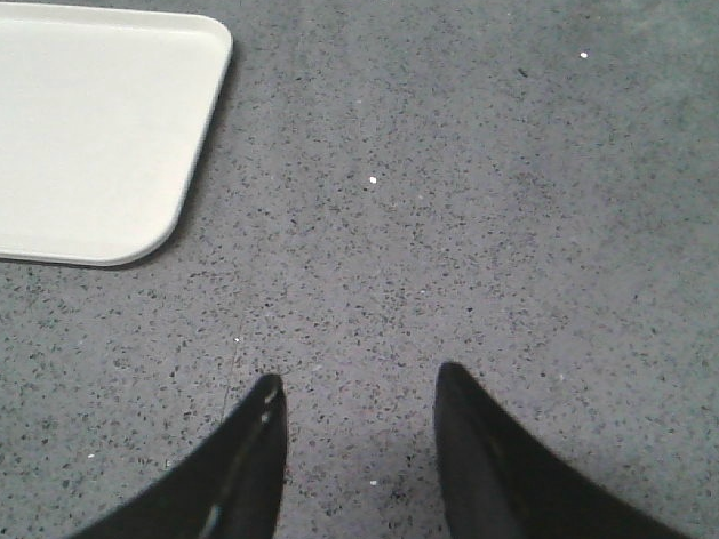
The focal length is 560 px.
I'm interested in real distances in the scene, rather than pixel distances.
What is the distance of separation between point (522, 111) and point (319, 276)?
19.2 cm

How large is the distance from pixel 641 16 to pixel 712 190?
185 mm

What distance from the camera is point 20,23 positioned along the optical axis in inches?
16.72

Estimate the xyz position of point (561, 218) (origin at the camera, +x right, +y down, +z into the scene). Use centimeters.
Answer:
(12.0, -3.0, 33.6)

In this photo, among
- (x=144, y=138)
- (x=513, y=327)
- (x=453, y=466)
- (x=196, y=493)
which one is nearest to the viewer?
(x=196, y=493)

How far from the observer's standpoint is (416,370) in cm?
28.1

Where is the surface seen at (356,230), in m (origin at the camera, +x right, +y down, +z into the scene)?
(-0.002, -0.023, 0.329)

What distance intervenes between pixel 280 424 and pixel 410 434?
6.88 inches

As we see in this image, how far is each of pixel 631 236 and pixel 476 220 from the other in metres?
0.09

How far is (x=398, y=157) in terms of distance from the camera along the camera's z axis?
36.2cm

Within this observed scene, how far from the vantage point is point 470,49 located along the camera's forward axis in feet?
1.39

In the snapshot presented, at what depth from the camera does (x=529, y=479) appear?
7.4 centimetres

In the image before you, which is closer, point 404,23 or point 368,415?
point 368,415

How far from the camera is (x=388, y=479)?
252mm

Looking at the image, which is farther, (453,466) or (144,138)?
(144,138)

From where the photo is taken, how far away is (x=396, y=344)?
28.9cm

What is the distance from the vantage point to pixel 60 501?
24.5cm

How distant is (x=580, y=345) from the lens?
290 mm

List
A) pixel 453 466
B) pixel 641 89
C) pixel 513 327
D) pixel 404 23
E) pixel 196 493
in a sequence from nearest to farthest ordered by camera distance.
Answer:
pixel 196 493 < pixel 453 466 < pixel 513 327 < pixel 641 89 < pixel 404 23

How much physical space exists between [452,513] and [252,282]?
22.0 cm

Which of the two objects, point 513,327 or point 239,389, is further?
point 513,327

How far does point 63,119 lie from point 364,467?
294 mm

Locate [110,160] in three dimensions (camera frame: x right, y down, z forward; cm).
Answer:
(-15.5, -6.8, 35.1)
